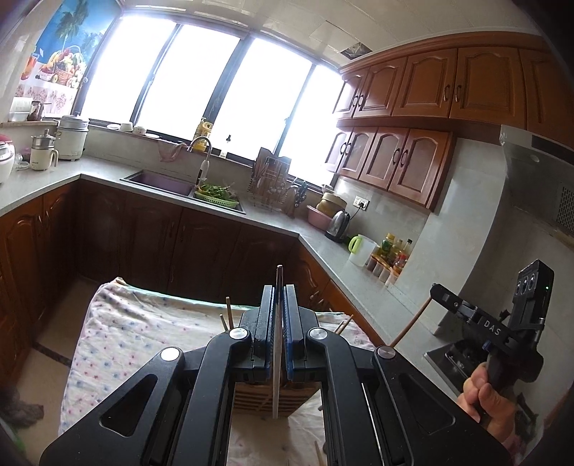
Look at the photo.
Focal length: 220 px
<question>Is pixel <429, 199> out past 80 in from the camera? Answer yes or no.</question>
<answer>no</answer>
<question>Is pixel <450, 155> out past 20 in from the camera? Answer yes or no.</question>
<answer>yes</answer>
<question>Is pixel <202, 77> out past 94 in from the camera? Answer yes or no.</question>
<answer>no</answer>
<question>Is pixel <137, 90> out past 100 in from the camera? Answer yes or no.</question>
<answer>no</answer>
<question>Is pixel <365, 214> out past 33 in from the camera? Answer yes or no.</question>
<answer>yes</answer>
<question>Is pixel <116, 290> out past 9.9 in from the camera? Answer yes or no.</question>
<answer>yes</answer>
